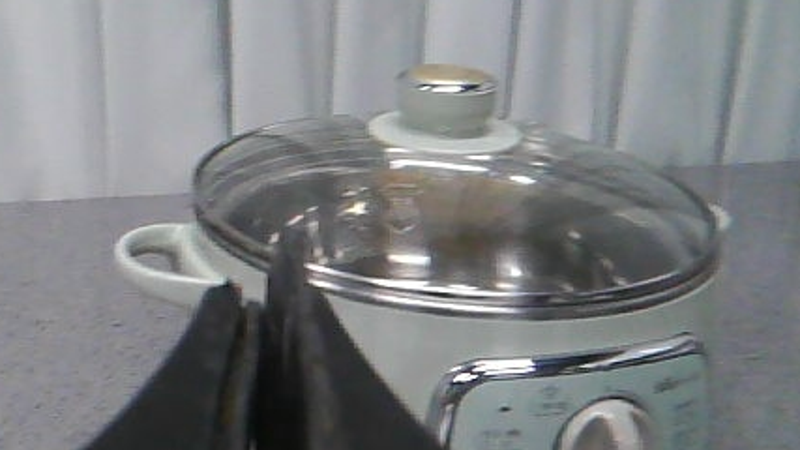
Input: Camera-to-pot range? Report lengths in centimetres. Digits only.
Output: 32.6
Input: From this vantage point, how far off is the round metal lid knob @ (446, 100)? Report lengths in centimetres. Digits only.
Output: 40.6
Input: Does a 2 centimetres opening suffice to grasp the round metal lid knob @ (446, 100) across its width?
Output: no
